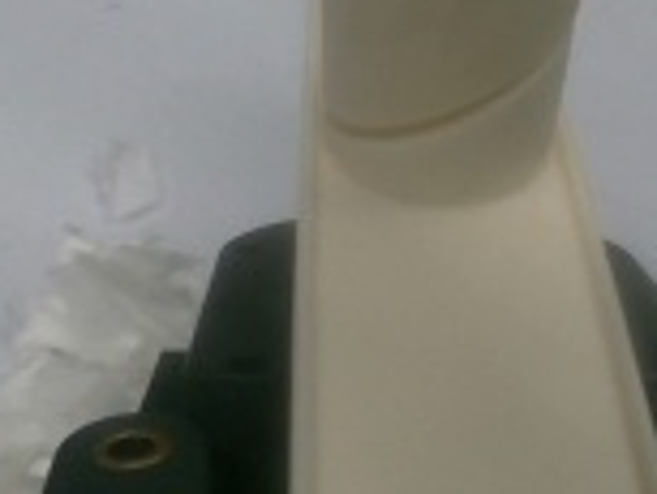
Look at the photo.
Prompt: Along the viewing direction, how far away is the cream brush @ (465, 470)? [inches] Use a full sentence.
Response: Relative to the camera, the cream brush @ (465, 470) sits at a depth of 2.9 in.

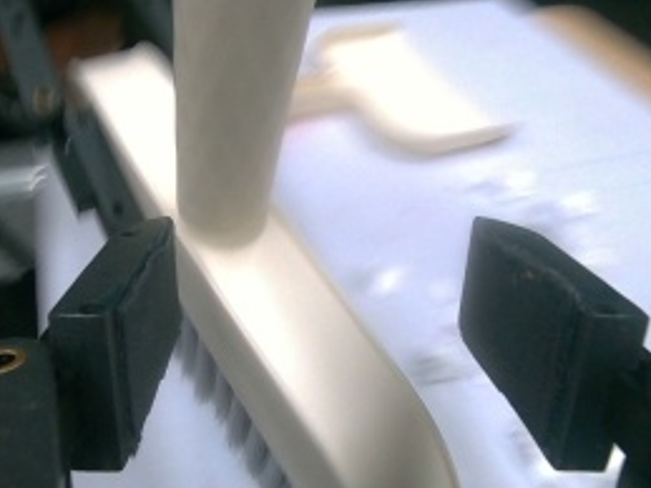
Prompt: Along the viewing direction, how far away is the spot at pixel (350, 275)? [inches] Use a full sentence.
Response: Relative to the camera, the spot at pixel (350, 275) sits at a depth of 12.3 in.

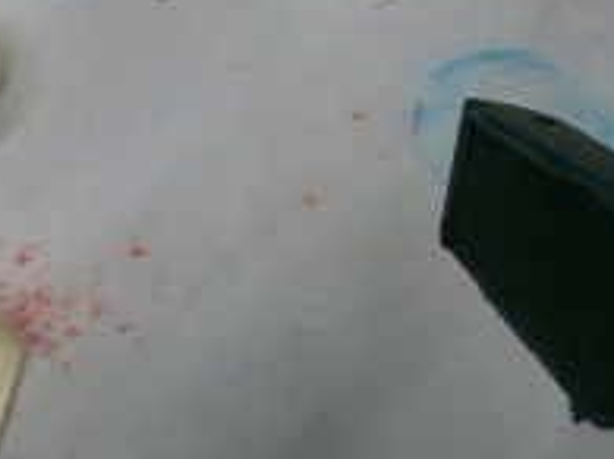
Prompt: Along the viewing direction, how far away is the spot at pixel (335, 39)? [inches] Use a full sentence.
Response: Relative to the camera, the spot at pixel (335, 39) sits at a depth of 8.0 in.

